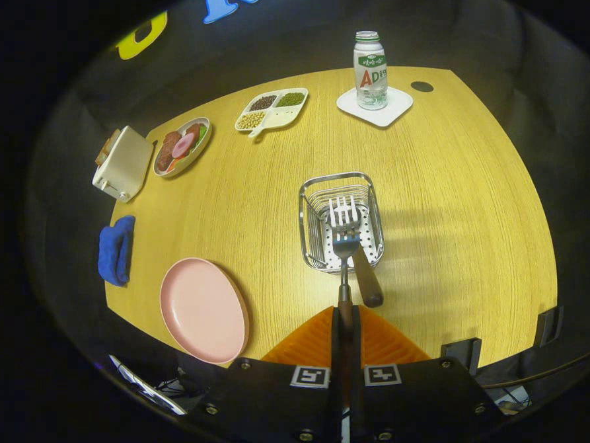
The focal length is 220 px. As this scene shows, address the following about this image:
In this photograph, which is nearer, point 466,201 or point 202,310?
point 466,201

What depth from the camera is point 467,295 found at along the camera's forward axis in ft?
0.619

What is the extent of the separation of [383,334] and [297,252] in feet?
0.676

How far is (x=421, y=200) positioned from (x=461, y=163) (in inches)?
4.36

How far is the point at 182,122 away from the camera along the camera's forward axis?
614 mm

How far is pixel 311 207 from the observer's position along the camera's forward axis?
243mm

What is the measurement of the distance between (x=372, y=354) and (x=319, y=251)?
177 mm

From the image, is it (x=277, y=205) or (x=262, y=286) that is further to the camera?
(x=277, y=205)

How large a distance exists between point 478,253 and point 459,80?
51.7 centimetres

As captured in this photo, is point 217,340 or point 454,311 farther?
point 217,340

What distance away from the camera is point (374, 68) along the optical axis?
24.5 centimetres

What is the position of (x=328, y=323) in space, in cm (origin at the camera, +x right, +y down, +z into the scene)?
(1.6, 7.0, 11.5)

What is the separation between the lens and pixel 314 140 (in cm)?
36.7

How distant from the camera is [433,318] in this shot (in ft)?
0.641

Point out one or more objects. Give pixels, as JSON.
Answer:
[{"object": "metal utensil", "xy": [342, 283]}, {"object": "wire cutlery holder", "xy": [309, 196]}]

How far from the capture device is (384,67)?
24.6cm

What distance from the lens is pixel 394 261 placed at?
24.2cm

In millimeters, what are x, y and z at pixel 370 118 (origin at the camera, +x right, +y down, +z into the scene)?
(126, -217, 333)
